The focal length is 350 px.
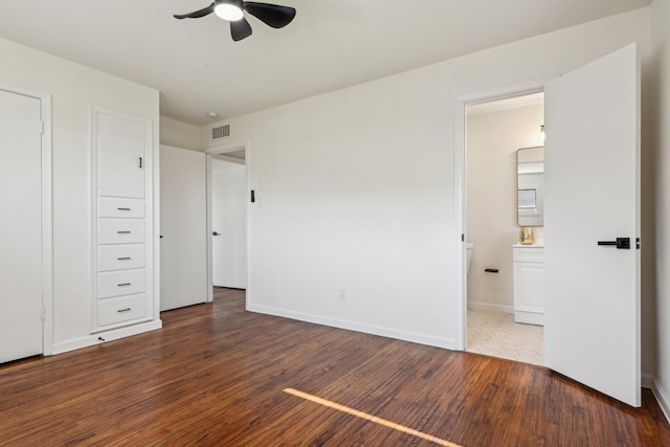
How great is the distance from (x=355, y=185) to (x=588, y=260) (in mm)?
2078

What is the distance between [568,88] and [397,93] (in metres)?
1.42

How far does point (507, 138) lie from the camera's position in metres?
4.44

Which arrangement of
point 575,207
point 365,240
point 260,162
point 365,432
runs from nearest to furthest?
1. point 365,432
2. point 575,207
3. point 365,240
4. point 260,162

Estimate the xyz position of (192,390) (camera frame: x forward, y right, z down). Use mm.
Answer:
(2273, -927, 1087)

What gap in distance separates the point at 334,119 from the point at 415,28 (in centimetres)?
139

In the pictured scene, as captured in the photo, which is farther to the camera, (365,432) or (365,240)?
(365,240)

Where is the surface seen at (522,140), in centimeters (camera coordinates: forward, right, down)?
(434, 233, -103)

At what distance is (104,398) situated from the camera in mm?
2189

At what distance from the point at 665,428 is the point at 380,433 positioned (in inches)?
59.2

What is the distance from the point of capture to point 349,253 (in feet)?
12.1

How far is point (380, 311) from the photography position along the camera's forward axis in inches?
136

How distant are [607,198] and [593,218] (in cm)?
15

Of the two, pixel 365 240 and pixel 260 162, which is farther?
pixel 260 162

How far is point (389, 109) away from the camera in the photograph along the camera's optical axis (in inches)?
134

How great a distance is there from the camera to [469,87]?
9.78ft

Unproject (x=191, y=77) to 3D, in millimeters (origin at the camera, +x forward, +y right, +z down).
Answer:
(3428, -1408, -1424)

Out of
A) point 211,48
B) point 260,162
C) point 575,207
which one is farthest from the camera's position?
point 260,162

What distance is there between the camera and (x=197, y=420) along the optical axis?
75.9 inches

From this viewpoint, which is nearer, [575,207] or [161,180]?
[575,207]

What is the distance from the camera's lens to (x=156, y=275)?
3744 mm

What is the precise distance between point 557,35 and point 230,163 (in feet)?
15.8

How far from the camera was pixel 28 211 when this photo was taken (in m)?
2.87
